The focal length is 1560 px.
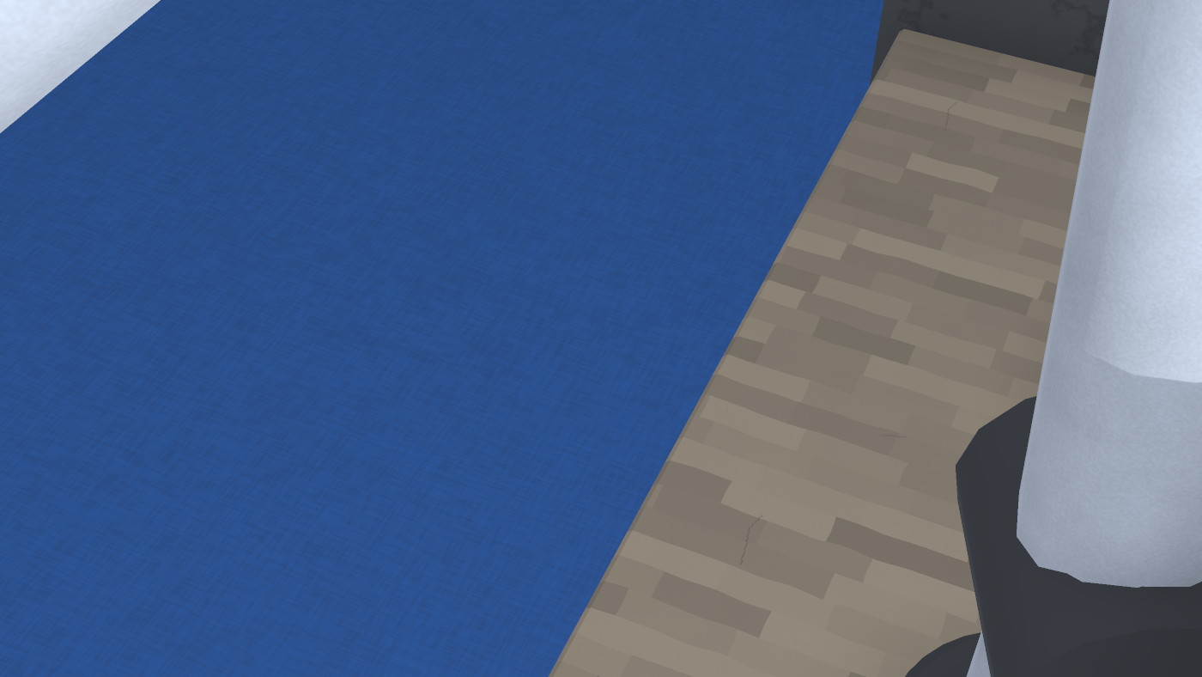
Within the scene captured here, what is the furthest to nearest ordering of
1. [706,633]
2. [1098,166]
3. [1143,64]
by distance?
[706,633] → [1098,166] → [1143,64]

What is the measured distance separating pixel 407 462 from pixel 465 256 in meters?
0.348

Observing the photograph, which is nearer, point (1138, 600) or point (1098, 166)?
point (1098, 166)

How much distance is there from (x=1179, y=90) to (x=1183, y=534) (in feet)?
0.363

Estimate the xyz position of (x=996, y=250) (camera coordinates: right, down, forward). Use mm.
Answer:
(161, -36, 632)

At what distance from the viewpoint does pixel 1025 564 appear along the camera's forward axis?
0.357 m

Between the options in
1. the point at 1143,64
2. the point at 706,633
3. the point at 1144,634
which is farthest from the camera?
the point at 706,633

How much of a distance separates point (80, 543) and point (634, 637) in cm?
130.2

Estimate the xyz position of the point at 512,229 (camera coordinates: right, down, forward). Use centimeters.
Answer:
(-11.6, -14.2, 203.1)

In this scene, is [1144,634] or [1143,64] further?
[1144,634]

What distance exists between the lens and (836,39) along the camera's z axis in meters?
2.346

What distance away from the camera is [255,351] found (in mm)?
1868

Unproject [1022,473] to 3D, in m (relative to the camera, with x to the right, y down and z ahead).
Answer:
(0.100, 0.032, 0.371)

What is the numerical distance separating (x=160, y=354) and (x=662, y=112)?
0.784 m

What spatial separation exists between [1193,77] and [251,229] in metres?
1.860

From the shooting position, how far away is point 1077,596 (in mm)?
341

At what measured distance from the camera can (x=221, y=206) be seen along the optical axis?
2.055 m

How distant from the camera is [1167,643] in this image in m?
0.332

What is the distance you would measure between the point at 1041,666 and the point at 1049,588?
0.71 inches

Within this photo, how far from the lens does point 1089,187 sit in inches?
11.23

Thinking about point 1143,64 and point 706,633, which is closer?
point 1143,64

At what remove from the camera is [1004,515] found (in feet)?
1.212

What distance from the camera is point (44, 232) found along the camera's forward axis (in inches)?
79.30
